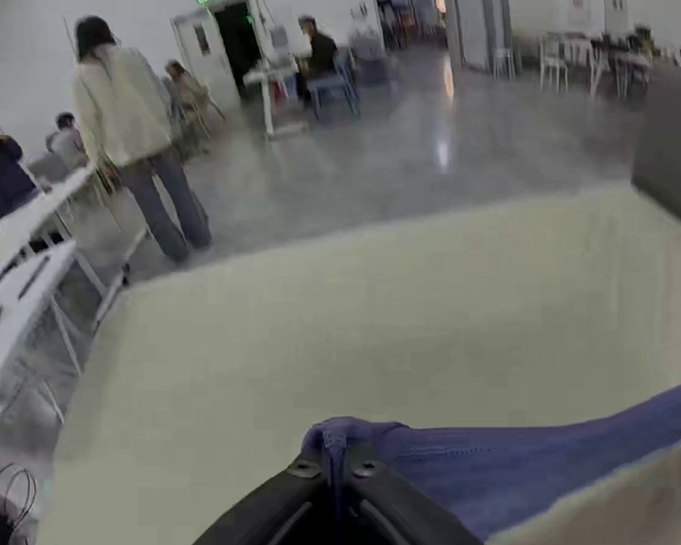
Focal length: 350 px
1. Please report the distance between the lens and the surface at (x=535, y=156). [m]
2.435 m
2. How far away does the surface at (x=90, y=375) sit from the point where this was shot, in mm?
797 mm
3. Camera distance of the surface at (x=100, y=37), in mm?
1271 mm
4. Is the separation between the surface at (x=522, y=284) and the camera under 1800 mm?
yes
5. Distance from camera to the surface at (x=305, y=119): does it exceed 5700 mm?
no
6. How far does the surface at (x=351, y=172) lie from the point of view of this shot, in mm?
2651 mm
